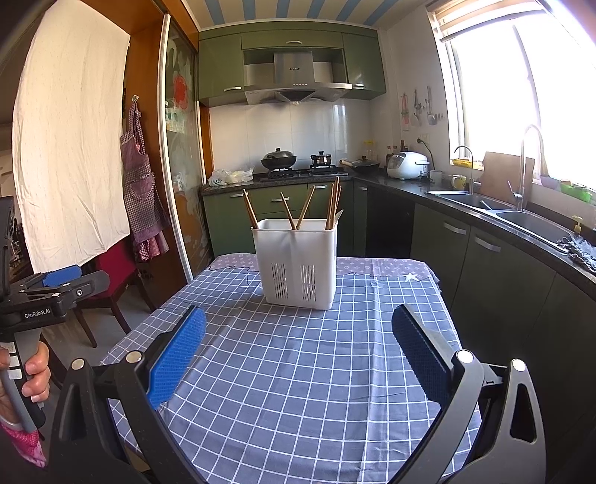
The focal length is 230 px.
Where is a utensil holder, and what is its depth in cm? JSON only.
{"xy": [298, 261], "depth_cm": 38.5}
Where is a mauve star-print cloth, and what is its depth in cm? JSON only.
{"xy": [373, 266], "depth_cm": 55.2}
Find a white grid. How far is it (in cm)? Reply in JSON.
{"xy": [298, 372], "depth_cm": 28.7}
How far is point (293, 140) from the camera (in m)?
2.17
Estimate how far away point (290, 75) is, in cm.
166.3
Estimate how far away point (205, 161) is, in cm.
192.2
